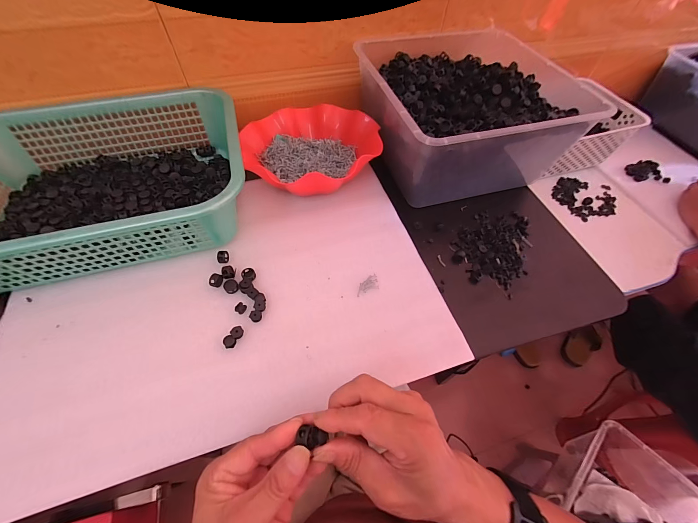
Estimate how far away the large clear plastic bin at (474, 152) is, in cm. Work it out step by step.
Edges: (362, 108), (615, 108)
True span ≈ 43.1 cm
Apparent span = 615 - 362 = 253 px
Focal length ≈ 290 px
Depth = focal length * true span / apparent span = 290 * 43.1 / 253 = 49.4 cm
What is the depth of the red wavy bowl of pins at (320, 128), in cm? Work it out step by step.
Edges: (241, 157), (382, 143)
True span ≈ 23.1 cm
Apparent span = sqrt((382 - 241)^2 + (157 - 143)^2) = 142 px
Depth = focal length * true span / apparent span = 290 * 23.1 / 142 = 47.2 cm
